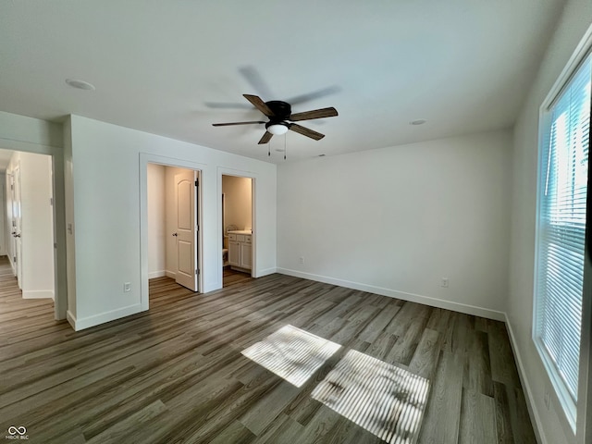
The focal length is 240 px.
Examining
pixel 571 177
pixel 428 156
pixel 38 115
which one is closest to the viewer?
pixel 571 177

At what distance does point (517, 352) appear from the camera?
7.47 ft

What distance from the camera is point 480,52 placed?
165 cm

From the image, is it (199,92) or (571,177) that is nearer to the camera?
(571,177)

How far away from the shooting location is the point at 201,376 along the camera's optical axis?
2086 mm

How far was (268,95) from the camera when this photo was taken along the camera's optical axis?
2246 mm

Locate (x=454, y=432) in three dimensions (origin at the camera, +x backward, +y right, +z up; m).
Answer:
(-1.58, 1.03, -1.36)

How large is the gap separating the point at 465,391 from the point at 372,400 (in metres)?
0.77

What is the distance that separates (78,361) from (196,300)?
1649 millimetres

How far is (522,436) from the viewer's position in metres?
1.55

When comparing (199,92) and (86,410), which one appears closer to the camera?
(86,410)

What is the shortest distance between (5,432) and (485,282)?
4.77 meters

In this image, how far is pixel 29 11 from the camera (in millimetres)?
1331

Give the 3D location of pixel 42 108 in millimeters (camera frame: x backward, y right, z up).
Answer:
(-2572, -2676, 1194)

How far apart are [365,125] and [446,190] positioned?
160 cm

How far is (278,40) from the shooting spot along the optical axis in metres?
1.55

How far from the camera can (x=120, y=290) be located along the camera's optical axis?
3.22m

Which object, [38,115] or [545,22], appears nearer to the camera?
[545,22]

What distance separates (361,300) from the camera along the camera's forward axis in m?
3.94

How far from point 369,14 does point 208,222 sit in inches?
143

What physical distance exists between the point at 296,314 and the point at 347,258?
163 centimetres

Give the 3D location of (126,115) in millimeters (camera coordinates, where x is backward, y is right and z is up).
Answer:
(-2756, -1917, 1206)

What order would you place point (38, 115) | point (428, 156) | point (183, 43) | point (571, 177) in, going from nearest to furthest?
point (571, 177)
point (183, 43)
point (38, 115)
point (428, 156)
